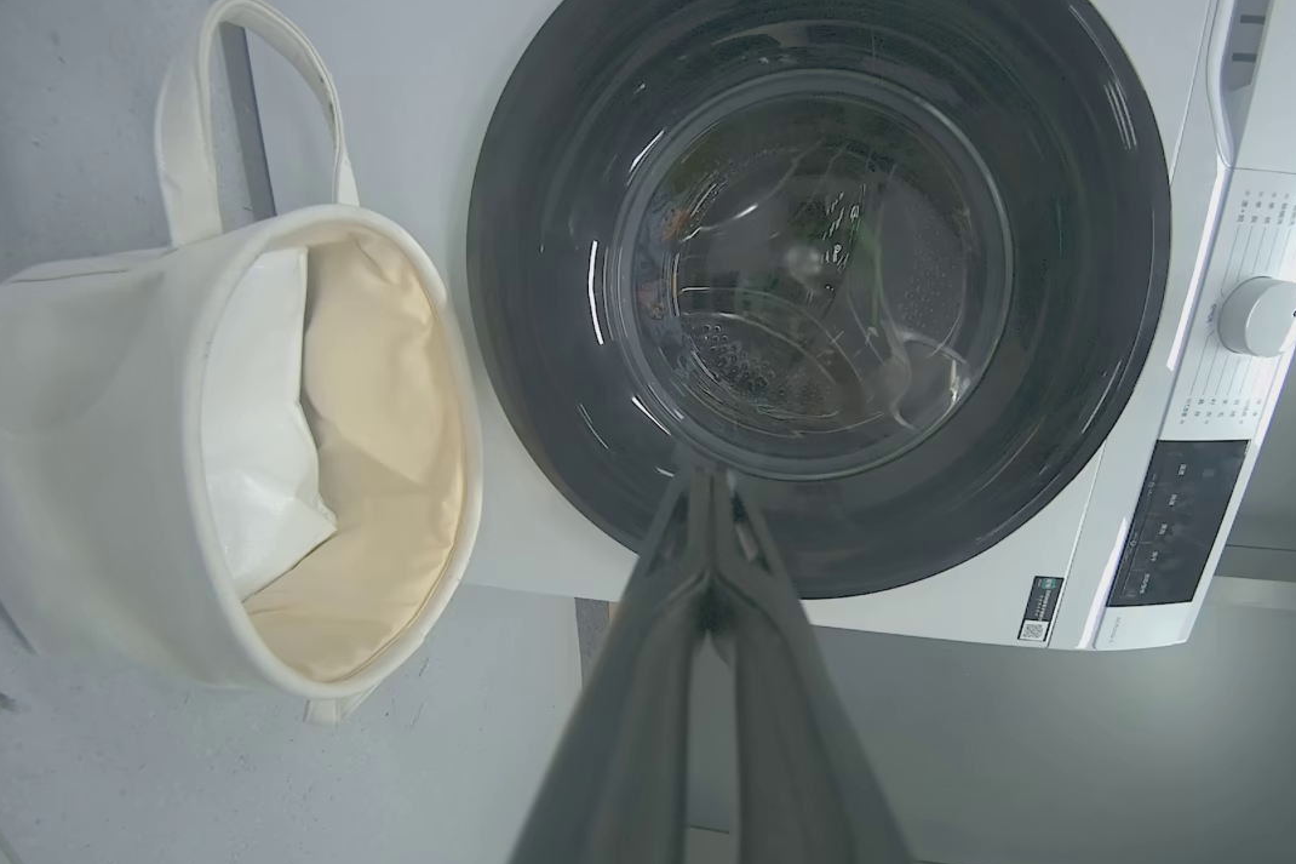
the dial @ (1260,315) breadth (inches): 1.7
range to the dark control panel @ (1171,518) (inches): 17.3
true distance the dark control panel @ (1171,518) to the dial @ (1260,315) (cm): 15.6
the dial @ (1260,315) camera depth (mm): 362
